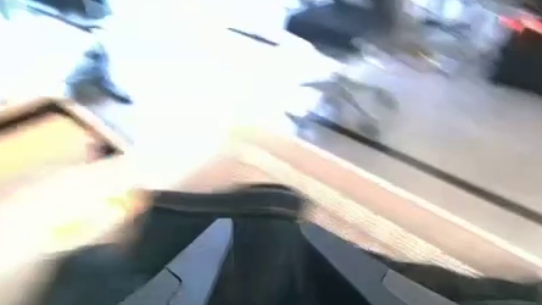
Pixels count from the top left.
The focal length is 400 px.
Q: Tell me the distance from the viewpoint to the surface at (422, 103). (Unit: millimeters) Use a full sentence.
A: The range from the camera to the surface at (422, 103) is 2655 millimeters.
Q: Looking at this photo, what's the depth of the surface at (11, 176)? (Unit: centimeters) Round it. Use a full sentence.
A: From the viewpoint of this photo, the surface at (11, 176) is 60 centimeters away.
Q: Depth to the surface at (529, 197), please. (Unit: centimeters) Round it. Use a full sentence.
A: Relative to the camera, the surface at (529, 197) sits at a depth of 197 centimeters.
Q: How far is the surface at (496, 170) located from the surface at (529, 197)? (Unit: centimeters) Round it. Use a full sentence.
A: The 3D distance between the surface at (496, 170) and the surface at (529, 197) comes to 21 centimeters.
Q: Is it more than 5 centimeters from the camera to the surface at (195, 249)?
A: Yes.
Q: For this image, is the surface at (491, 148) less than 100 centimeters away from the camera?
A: No.
